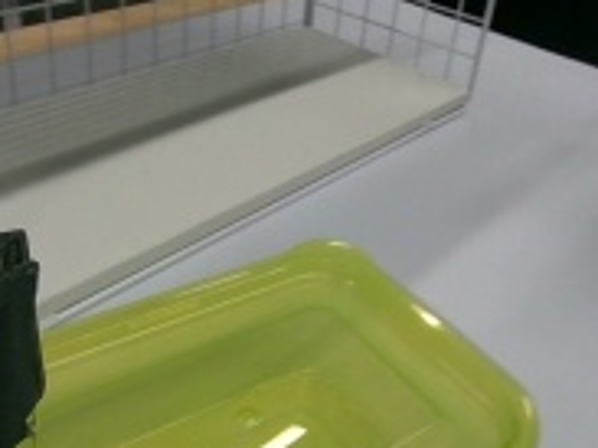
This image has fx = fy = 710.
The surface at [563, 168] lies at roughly forty-five centimetres from the camera.
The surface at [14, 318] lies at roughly eight centimetres from the camera.
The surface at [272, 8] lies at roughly sixty centimetres from the camera.
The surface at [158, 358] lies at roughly twenty-five centimetres from the camera.
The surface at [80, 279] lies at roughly twenty-nine centimetres from the camera.
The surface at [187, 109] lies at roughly forty-two centimetres from the camera.
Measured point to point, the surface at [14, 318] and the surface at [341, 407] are twenty centimetres apart.
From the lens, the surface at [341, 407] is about twenty-six centimetres away.
